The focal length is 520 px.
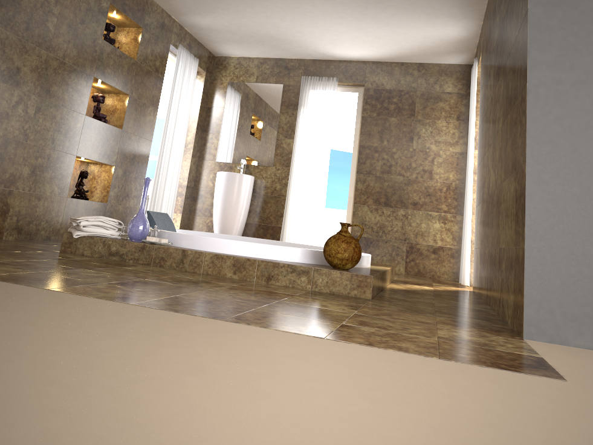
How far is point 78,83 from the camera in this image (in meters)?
4.30

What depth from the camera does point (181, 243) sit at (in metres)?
3.45

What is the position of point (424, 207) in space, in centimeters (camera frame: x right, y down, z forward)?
(146, -18, 607)

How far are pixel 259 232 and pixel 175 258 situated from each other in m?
3.25

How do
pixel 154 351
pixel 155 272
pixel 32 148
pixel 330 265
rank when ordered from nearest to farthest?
pixel 154 351 → pixel 155 272 → pixel 330 265 → pixel 32 148

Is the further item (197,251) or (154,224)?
(154,224)

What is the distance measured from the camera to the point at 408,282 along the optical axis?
4.81 m

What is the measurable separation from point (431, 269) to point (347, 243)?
313cm

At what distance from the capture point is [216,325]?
1.68 metres

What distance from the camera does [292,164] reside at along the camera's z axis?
21.1 ft

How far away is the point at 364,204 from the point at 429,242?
2.72ft

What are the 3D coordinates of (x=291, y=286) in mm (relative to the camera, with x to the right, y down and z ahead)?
(-27, 347, 3104)

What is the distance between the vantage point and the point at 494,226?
10.8 feet

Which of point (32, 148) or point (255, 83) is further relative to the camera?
point (255, 83)

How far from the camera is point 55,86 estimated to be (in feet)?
13.3

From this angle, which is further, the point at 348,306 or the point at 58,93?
the point at 58,93

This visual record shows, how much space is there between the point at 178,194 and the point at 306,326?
5.01m

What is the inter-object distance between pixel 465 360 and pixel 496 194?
1.88 m

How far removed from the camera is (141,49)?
510cm

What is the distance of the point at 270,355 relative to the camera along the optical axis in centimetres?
138

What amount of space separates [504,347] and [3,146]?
11.3ft

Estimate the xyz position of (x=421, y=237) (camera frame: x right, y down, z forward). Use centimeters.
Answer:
(141, 16, 606)

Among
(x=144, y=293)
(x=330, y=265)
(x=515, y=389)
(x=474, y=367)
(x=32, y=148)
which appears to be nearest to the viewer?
(x=515, y=389)
